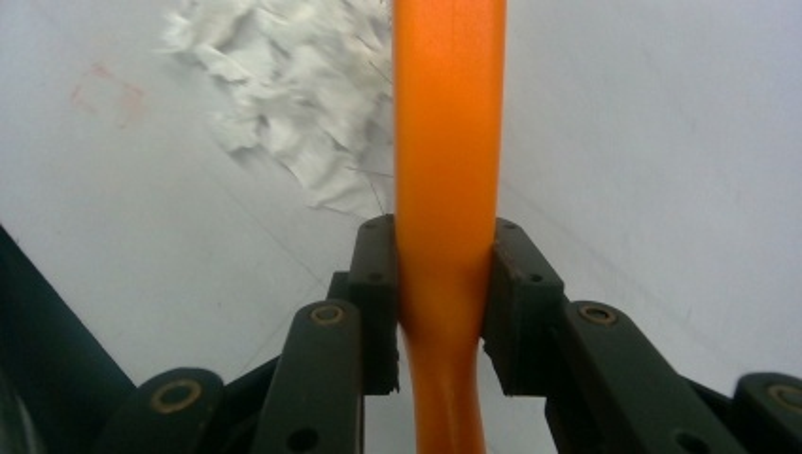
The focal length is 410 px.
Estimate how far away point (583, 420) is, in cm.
6.4
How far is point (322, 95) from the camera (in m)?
0.208
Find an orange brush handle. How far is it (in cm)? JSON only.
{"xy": [449, 31], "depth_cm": 7.8}
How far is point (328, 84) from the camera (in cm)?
20.8
